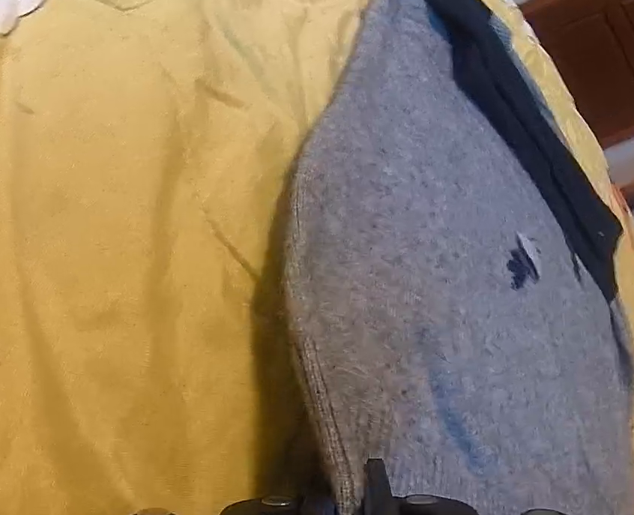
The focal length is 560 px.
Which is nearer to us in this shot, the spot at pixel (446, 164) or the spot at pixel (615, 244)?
the spot at pixel (446, 164)
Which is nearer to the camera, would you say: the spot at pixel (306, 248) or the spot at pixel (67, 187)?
the spot at pixel (67, 187)
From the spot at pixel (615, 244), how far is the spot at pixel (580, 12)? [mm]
2152mm
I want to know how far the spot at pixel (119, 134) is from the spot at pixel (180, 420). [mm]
79mm
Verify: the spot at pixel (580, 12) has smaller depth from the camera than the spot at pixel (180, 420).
no
